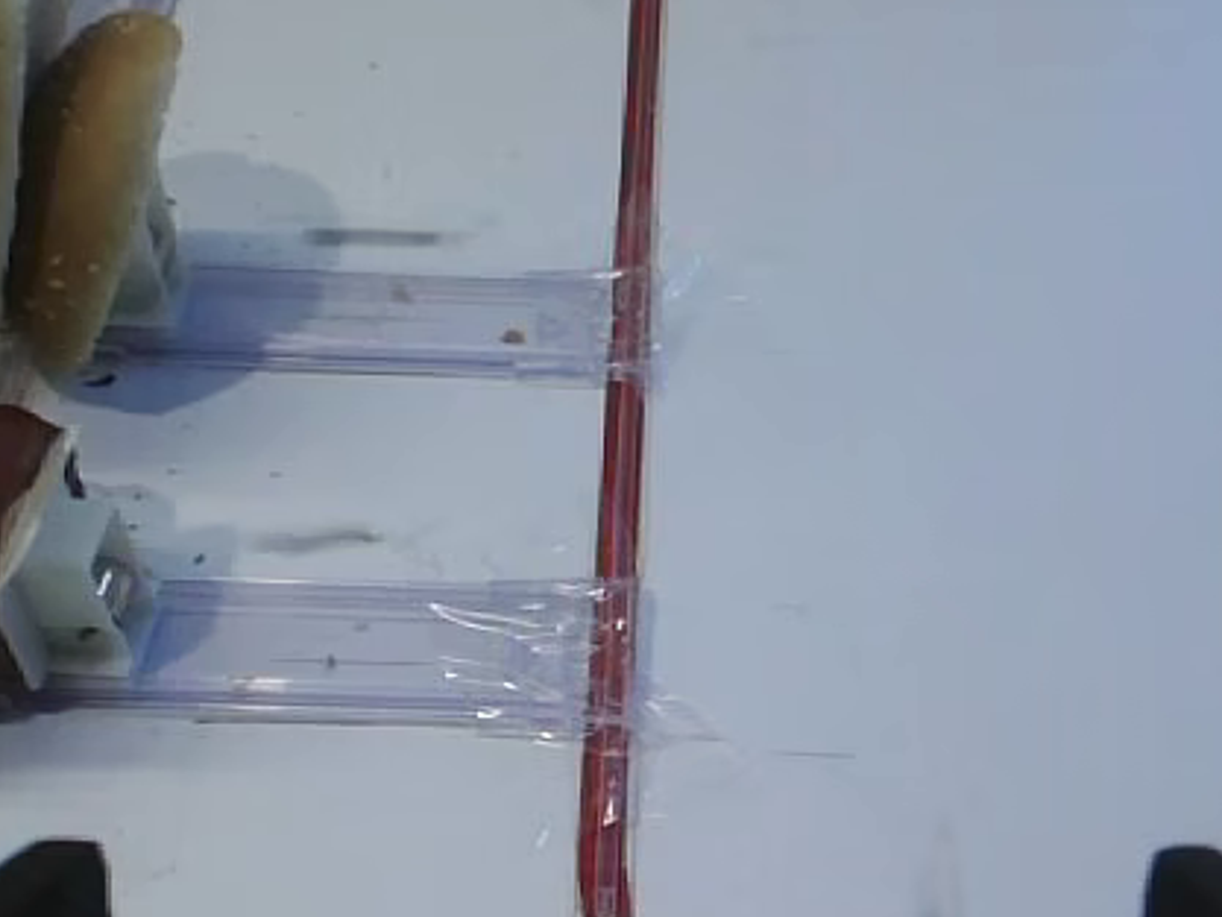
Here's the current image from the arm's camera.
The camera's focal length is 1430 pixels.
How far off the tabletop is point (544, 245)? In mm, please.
0
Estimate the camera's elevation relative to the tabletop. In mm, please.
287
